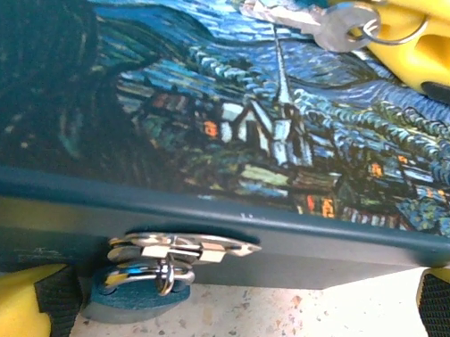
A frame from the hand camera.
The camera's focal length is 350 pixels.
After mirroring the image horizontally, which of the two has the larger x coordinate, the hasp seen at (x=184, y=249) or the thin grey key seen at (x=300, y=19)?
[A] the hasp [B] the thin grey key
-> [A]
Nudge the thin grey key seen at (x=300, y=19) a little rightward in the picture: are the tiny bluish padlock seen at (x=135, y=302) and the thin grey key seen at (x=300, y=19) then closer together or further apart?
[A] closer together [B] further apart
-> [B]
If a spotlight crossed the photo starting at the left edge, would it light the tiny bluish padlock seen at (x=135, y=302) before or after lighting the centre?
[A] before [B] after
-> [A]
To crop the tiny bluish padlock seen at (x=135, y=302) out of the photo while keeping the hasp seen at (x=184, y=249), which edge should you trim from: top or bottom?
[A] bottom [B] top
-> [A]
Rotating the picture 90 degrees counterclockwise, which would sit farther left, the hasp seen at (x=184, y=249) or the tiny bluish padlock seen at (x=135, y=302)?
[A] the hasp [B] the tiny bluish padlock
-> [A]
